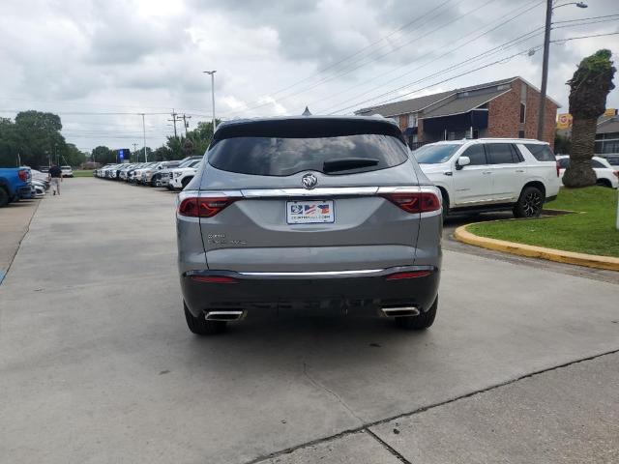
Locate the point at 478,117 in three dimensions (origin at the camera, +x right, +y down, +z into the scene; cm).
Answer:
(1391, -945, 4253)

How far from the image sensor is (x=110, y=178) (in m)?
53.9

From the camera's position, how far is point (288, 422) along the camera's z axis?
293 cm

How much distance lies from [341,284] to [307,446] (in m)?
1.03

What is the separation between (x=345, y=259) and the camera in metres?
3.37

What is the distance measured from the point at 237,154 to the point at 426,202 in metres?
1.35

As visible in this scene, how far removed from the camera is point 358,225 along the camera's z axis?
3.38 metres

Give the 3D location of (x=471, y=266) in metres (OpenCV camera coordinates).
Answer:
(2.21, 0.47, 7.03)

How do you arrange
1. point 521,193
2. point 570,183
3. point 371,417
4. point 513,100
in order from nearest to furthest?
point 371,417 → point 521,193 → point 570,183 → point 513,100

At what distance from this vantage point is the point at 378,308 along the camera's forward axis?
3490 mm

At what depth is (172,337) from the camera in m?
4.37

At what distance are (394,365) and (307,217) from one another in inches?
50.2

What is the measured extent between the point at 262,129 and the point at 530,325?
289 cm

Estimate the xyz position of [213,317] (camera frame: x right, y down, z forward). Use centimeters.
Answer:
(-67, 59, 358)

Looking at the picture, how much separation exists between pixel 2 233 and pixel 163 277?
266 inches

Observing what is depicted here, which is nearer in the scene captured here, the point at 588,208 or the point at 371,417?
the point at 371,417

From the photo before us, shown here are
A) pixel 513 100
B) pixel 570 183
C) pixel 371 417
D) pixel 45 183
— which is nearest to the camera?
pixel 371 417

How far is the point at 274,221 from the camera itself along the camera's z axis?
133 inches

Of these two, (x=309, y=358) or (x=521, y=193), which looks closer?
(x=309, y=358)

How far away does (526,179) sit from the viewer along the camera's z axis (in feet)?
37.3

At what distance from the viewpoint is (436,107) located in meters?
48.2

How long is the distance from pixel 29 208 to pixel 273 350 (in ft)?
55.1

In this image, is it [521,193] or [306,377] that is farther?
[521,193]
